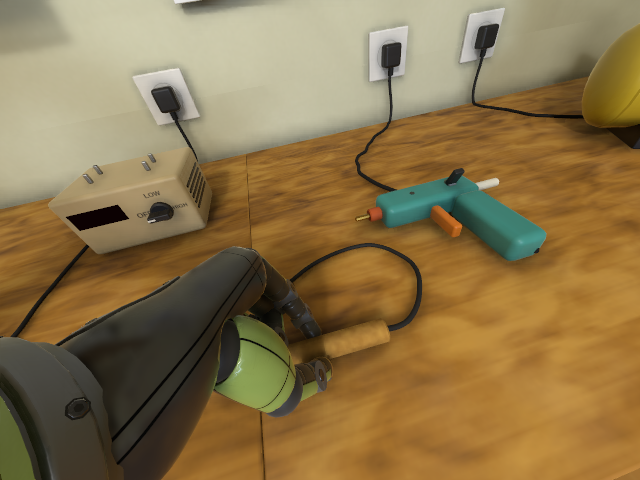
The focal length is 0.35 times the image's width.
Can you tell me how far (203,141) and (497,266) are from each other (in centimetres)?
57.2

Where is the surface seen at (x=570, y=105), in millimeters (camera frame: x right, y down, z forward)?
(530, -285, 514)

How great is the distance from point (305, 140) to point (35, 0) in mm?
457

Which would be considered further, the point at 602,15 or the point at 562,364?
the point at 602,15

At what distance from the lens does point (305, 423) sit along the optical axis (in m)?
0.16

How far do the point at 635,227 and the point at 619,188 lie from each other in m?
0.08

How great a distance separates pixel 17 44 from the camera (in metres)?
0.38

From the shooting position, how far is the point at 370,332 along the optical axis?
177 millimetres

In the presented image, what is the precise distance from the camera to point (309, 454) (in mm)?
150

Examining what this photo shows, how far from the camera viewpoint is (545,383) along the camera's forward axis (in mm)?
161

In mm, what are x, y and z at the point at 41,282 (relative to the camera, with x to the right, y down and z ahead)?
(-353, 54, 308)

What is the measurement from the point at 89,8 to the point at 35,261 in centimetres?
39.4

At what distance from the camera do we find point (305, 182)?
0.41 m

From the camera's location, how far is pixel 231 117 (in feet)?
1.69

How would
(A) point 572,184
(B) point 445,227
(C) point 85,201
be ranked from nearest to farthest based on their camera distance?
(B) point 445,227
(C) point 85,201
(A) point 572,184

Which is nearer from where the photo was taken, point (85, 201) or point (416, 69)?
point (85, 201)

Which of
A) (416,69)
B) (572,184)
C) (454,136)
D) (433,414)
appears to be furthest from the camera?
(416,69)

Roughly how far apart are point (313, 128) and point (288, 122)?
60mm

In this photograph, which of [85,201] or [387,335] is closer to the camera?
[387,335]

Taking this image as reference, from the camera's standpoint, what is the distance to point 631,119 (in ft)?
1.13

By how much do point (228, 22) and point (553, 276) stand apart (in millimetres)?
593

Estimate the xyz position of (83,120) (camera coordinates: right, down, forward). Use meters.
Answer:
(-0.447, -0.226, 0.459)

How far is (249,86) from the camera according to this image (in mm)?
490
